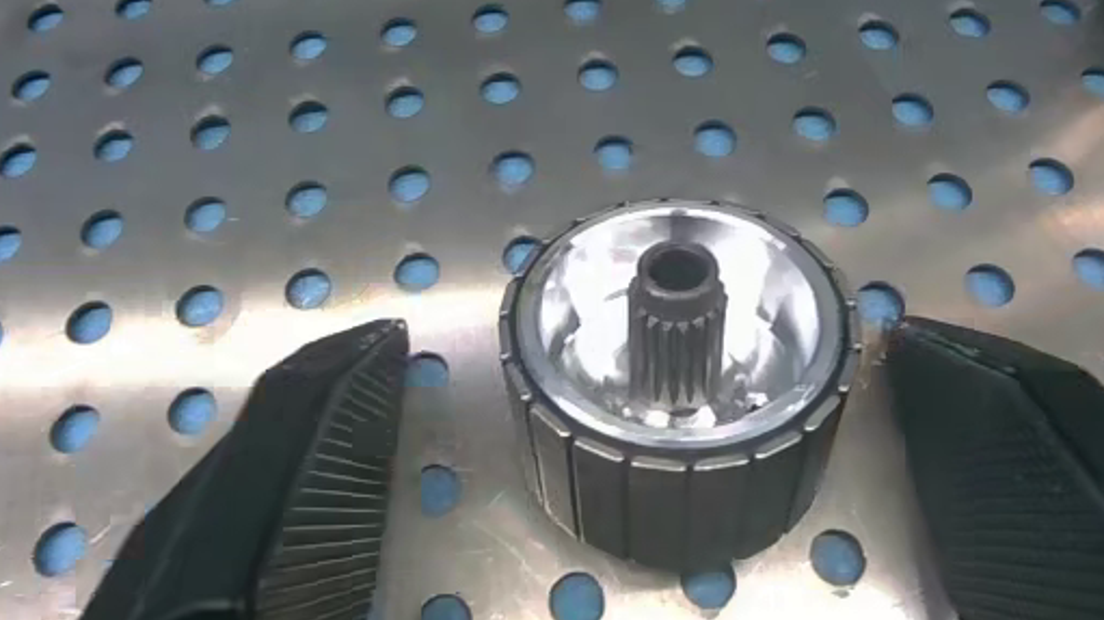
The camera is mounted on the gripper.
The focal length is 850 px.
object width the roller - 37 millimeters
